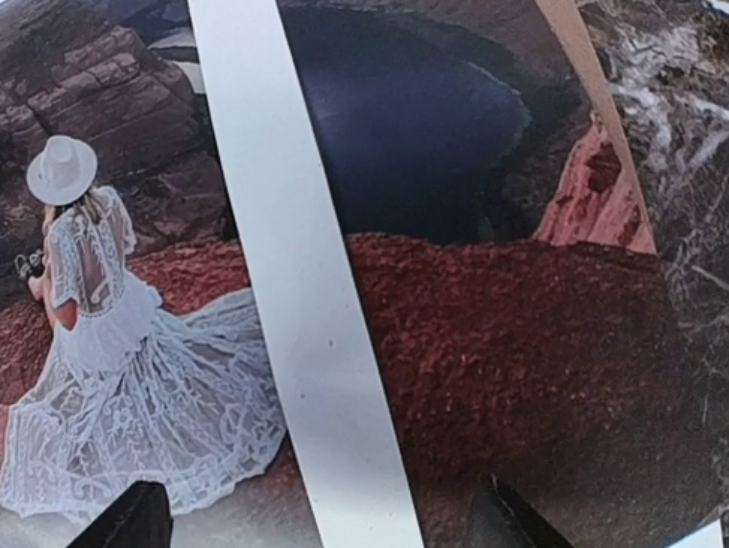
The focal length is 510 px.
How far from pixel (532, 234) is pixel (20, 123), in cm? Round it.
15 cm
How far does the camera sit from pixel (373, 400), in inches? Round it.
5 in
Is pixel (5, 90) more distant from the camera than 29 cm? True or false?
false
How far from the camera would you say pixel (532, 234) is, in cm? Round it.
13 cm
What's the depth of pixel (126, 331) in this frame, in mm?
127 mm
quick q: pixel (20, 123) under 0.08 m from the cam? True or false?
false
